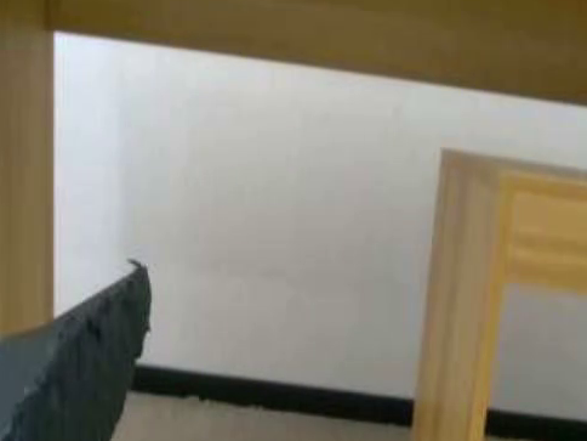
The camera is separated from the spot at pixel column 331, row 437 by 115.7 cm.
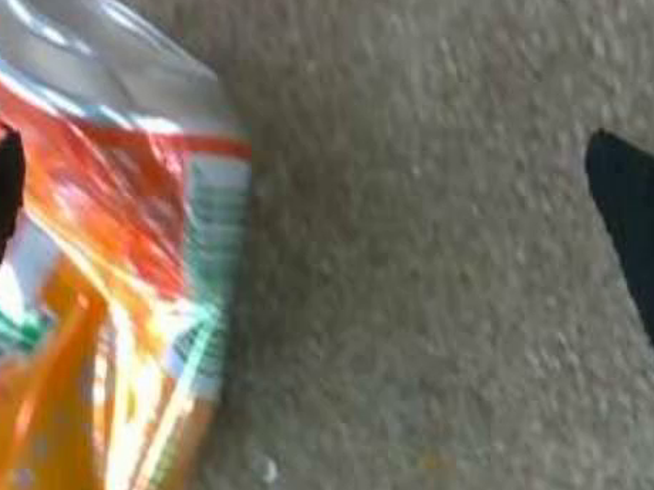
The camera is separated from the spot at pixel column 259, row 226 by 14.5 cm.
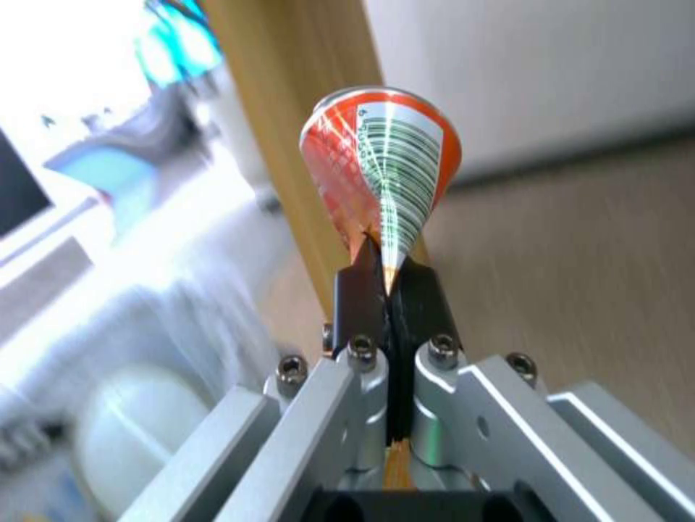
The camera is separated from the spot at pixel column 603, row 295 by 57.0 cm.
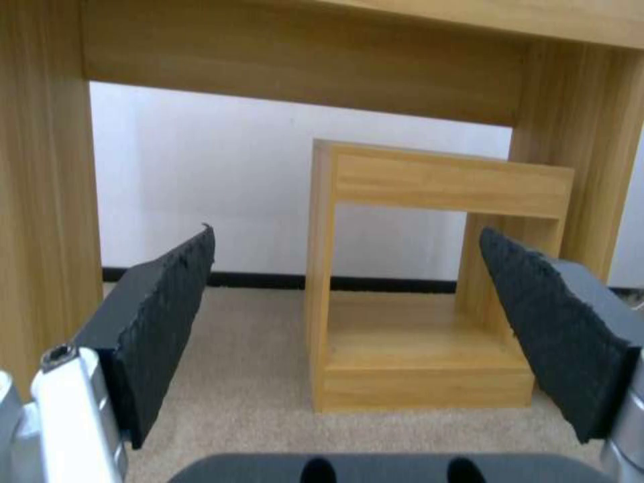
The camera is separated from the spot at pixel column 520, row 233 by 84.0 cm.
